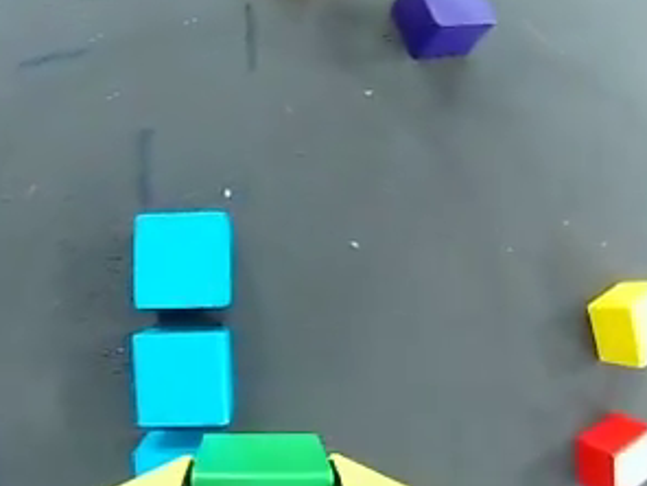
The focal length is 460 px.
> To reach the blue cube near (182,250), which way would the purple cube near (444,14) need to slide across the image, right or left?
left
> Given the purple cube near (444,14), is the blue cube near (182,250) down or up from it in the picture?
down
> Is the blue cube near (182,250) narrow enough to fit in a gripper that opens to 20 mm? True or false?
False.
